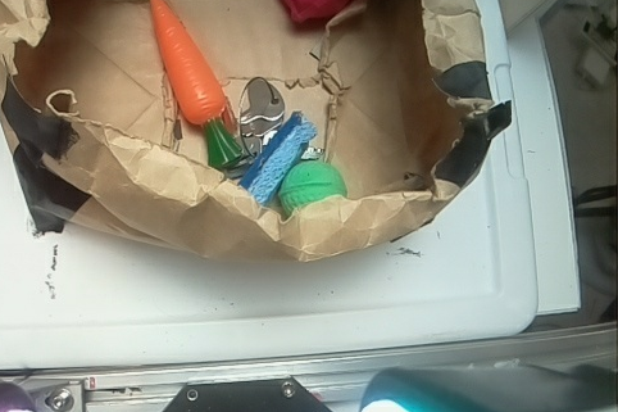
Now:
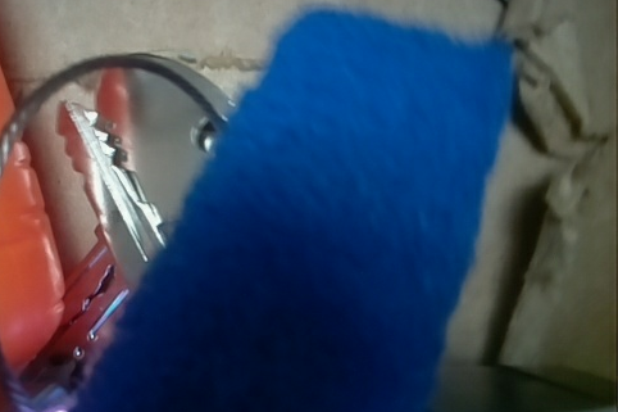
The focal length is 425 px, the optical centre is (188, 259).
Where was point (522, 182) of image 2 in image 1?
[327, 100]
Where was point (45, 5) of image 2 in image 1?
[215, 69]
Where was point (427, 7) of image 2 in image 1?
[300, 64]
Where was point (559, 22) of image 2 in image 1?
[332, 63]
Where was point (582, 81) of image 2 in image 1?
[340, 75]
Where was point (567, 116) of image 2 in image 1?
[336, 83]
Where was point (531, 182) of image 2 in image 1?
[329, 100]
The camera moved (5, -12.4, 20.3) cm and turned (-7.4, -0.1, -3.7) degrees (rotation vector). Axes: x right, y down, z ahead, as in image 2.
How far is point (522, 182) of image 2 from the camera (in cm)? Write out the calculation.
Match in image 1: (327, 100)
Lens distortion: too large to triangulate
Depth ≈ 6.2 cm
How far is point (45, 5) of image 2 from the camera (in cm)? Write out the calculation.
Match in image 1: (215, 69)
Lens distortion: too large to triangulate
Depth ≈ 6.2 cm
